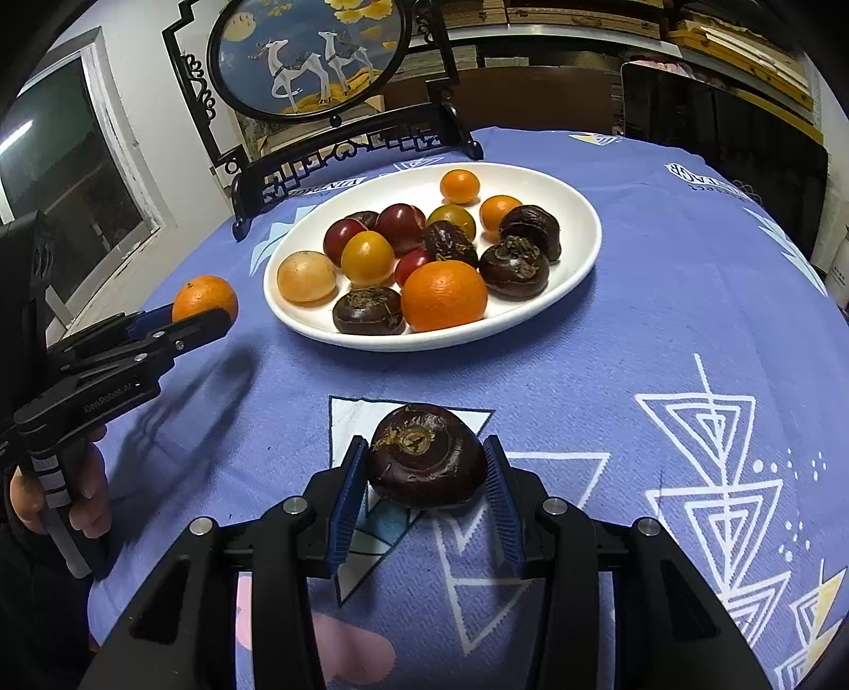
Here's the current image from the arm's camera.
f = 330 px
Input: How much distance separates the camera from the blue patterned cloth?
[A] 25.3 cm [B] 7.2 cm [C] 3.8 cm [D] 13.5 cm
Output: [D]
Input: Is the orange at pixel (443, 293) farther from the camera than the white oval plate, or is it the other way around?
[A] the orange [B] the white oval plate
Output: [B]
Input: For the orange at pixel (443, 293), is its width over 8.1 cm?
[A] Yes [B] No
Output: [B]
